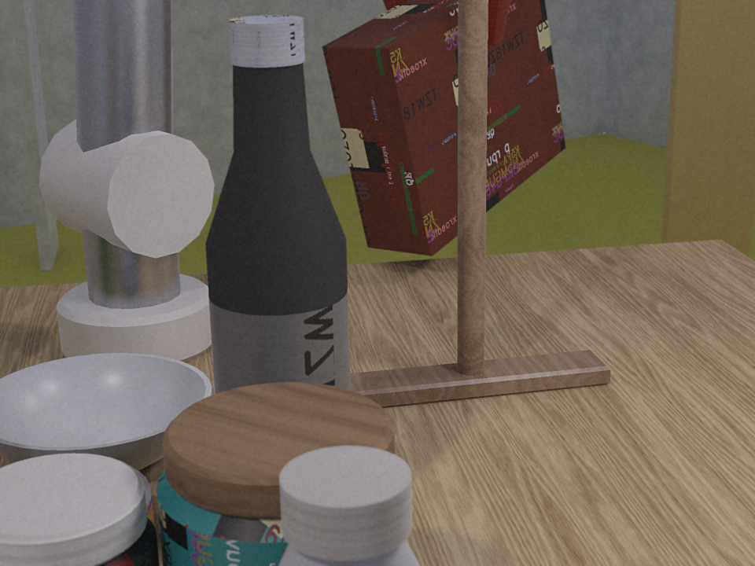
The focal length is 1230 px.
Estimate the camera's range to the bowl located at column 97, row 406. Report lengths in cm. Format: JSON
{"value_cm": 67.7}
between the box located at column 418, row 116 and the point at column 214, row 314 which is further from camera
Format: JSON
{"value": "box located at column 418, row 116"}
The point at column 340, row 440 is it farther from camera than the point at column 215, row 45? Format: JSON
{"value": false}
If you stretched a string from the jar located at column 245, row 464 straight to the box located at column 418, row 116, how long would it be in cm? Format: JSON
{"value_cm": 50.9}
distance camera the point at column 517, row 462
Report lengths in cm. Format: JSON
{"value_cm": 62.7}
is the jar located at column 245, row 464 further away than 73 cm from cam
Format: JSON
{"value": false}
